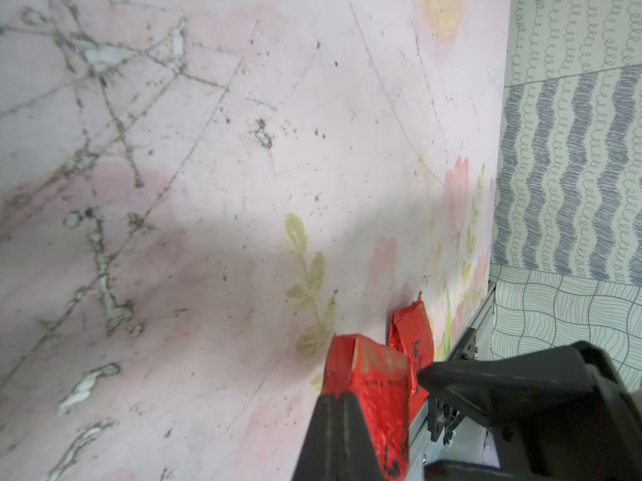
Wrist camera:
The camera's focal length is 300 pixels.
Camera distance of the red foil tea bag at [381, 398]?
4.5 inches from the camera.
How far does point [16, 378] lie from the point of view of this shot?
3.5 inches from the camera.
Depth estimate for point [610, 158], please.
Roughly 20.5 inches.
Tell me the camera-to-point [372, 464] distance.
About 2.6 inches from the camera.
